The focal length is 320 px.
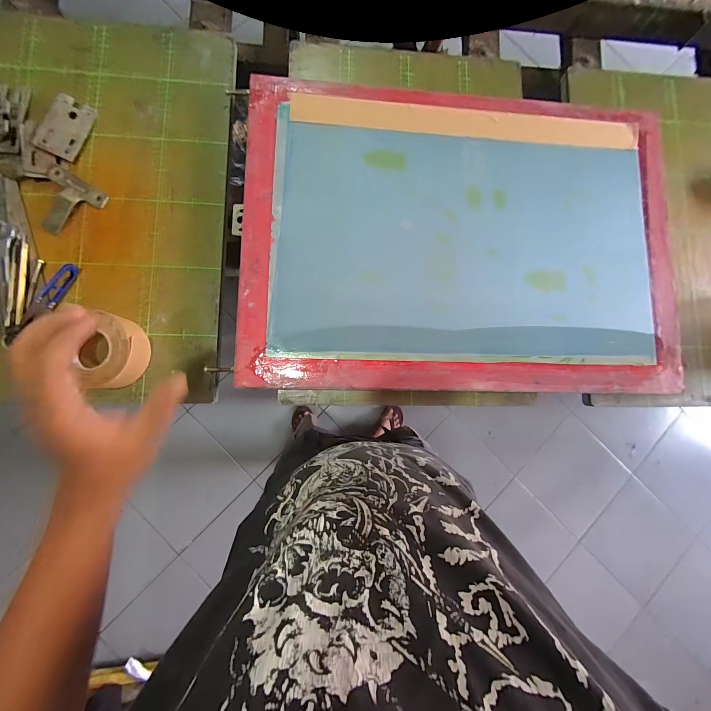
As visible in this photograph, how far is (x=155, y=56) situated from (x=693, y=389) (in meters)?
1.002

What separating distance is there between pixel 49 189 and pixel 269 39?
1.506ft

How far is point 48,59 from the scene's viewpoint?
1.571 ft

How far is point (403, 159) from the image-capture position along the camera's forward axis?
1.574ft

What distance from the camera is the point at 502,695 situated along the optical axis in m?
0.163

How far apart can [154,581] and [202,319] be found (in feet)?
4.336

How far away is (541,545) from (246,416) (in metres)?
1.401

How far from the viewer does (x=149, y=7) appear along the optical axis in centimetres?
117.3

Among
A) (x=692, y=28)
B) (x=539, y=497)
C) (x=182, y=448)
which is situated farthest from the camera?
(x=539, y=497)

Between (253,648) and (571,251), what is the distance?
0.605 m

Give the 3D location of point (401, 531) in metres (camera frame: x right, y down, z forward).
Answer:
(0.038, 0.144, 0.258)

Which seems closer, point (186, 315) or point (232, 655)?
point (232, 655)

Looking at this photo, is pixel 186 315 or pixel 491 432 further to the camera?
pixel 491 432

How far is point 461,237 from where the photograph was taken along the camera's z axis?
0.493 m

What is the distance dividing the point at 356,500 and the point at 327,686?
5.22 inches

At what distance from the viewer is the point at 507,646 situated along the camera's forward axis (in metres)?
0.191

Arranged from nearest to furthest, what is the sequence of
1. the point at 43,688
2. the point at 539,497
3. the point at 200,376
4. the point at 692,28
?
the point at 43,688 → the point at 200,376 → the point at 692,28 → the point at 539,497

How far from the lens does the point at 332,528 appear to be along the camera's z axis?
0.264 metres

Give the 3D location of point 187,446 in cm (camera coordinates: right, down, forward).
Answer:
(-69.9, 38.1, 131.7)

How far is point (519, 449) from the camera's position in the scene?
4.629ft

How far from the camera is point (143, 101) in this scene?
18.98 inches

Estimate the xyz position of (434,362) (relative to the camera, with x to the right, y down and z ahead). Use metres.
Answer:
(0.118, 0.011, 0.469)

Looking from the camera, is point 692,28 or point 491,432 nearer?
point 692,28
